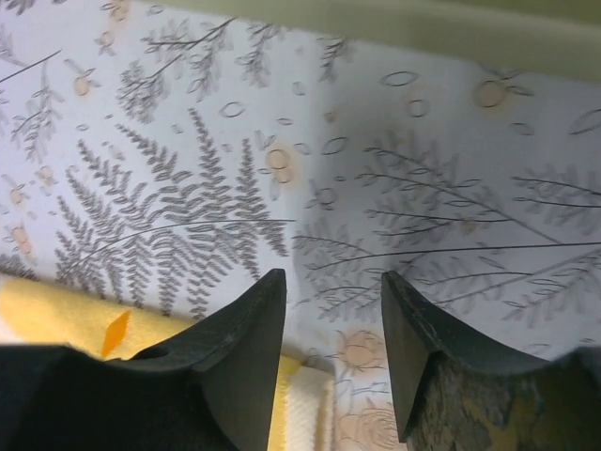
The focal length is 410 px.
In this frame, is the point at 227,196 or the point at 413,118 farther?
the point at 227,196

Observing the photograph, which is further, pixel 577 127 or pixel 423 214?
pixel 423 214

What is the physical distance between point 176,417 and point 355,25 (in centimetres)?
12.5

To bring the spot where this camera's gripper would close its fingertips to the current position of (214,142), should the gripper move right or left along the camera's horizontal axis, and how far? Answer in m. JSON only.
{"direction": "left", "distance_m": 0.047}

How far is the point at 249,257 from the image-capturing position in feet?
0.583

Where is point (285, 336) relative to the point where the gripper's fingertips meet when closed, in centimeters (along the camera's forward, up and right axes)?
(3.1, -3.0, -1.8)

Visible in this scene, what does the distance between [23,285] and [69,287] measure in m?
0.030

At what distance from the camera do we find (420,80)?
0.128 metres

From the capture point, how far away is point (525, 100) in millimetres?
116

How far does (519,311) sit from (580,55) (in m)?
0.080

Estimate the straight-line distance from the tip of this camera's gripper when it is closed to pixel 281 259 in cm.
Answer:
3.0

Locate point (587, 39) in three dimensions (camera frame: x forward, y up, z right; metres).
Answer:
(0.105, 0.051, 0.079)

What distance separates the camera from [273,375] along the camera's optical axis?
121 mm

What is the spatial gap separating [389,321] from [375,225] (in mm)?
37

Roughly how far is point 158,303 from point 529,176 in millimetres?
177

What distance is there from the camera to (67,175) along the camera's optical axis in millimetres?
217

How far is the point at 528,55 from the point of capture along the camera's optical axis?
4.43 inches

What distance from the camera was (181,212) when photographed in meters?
0.189

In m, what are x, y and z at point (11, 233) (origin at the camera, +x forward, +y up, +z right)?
(0.253, -0.005, -0.169)

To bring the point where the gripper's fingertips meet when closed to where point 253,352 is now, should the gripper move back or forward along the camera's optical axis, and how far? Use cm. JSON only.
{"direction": "back", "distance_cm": 5.5}

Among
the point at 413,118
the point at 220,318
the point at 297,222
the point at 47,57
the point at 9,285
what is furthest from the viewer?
the point at 9,285

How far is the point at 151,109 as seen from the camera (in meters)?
0.181

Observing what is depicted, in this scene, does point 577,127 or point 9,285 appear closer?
point 577,127

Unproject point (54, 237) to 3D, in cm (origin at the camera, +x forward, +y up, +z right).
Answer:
(23.5, -0.7, -13.5)

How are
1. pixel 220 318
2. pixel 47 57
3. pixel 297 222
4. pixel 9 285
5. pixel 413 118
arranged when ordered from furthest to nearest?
pixel 9 285
pixel 47 57
pixel 297 222
pixel 413 118
pixel 220 318

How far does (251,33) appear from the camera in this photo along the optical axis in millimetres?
151

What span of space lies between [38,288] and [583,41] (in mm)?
281
